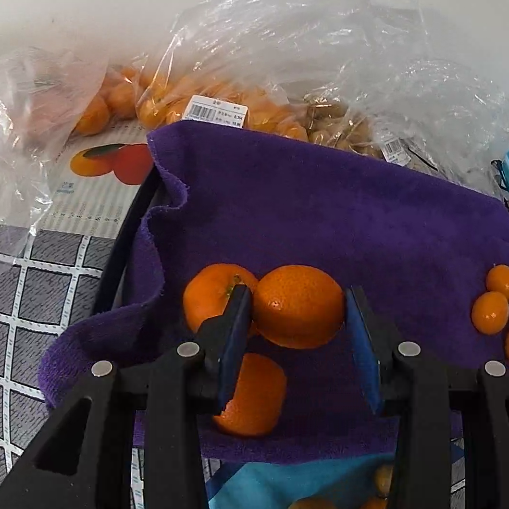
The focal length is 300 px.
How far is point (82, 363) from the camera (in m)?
0.08
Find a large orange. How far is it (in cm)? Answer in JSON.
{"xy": [298, 301], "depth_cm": 10.4}
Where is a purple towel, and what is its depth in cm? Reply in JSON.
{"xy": [258, 202], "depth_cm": 21.5}
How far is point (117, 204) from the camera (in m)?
0.19
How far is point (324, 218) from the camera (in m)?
0.22
